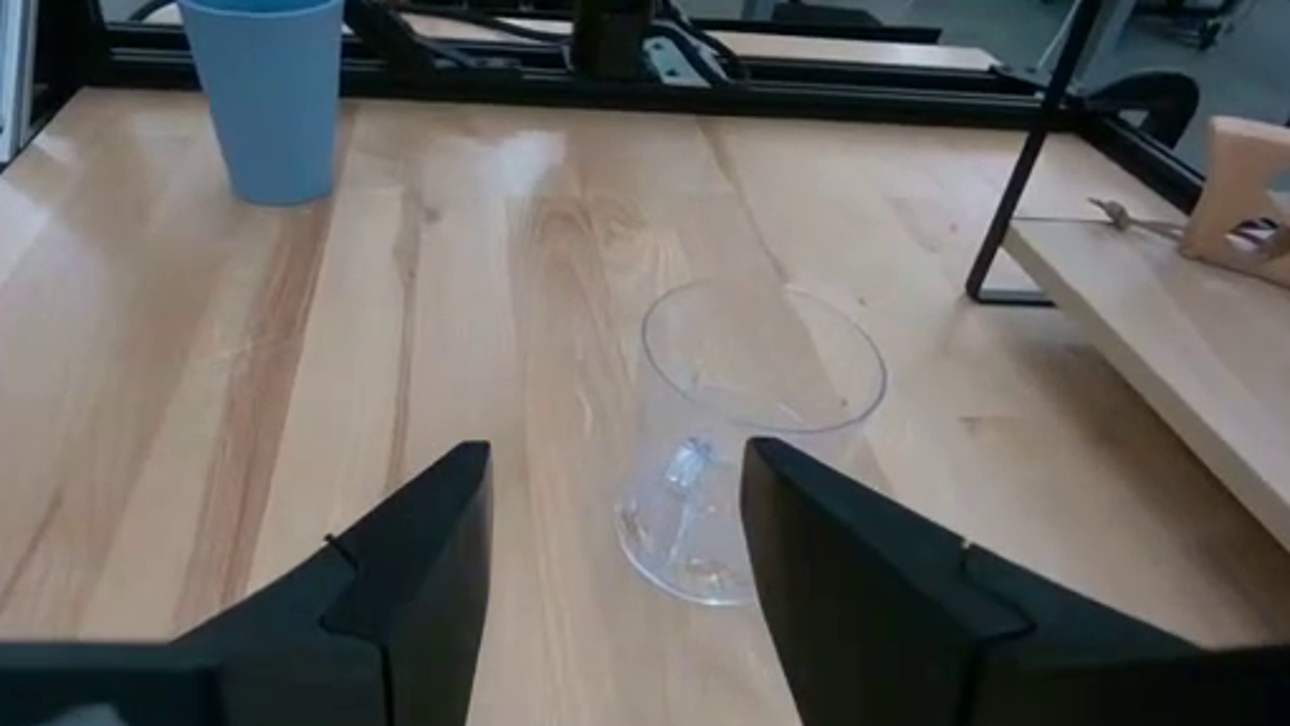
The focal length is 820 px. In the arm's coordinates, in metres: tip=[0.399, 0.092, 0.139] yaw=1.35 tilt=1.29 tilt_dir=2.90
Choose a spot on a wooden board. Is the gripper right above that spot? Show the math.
Wooden board: pixel (1217, 340)
Where the gripper would land: below the picture
Error right in the picture ≈ 0.276 m
Error up in the picture ≈ 0.187 m
Picture right, in the arm's axes = (cos(yaw), sin(yaw)) = (cos(1.35), sin(1.35)) = (0.219, 0.976)
Picture up, in the arm's axes = (-sin(yaw), cos(yaw)) = (-0.976, 0.219)
Move = error right * picture right + error up * picture up = 0.276 * (0.219, 0.976) + 0.187 * (-0.976, 0.219) = (-0.122, 0.310) m
New position = tip + move = (0.399, 0.092) + (-0.122, 0.310) = (0.277, 0.402) m
Distance to move = sqrt((-0.122)^2 + 0.310^2) = 0.333 m
Lined up (within 0.02 m)? 0.333 >= 0.02, so no
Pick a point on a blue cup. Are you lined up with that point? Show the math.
Blue cup: pixel (289, 127)
Where the gripper would land: below the picture
Error right in the picture ≈ -0.130 m
Error up in the picture ≈ 0.316 m
Picture right, in the arm's axes = (cos(yaw), sin(yaw)) = (cos(1.35), sin(1.35)) = (0.219, 0.976)
Picture up, in the arm's axes = (-sin(yaw), cos(yaw)) = (-0.976, 0.219)
Move = error right * picture right + error up * picture up = -0.130 * (0.219, 0.976) + 0.316 * (-0.976, 0.219) = (-0.337, -0.058) m
New position = tip + move = (0.399, 0.092) + (-0.337, -0.058) = (0.062, 0.034) m
Distance to move = sqrt((-0.337)^2 + (-0.058)^2) = 0.342 m
Lined up (within 0.02 m)? 0.342 >= 0.02, so no
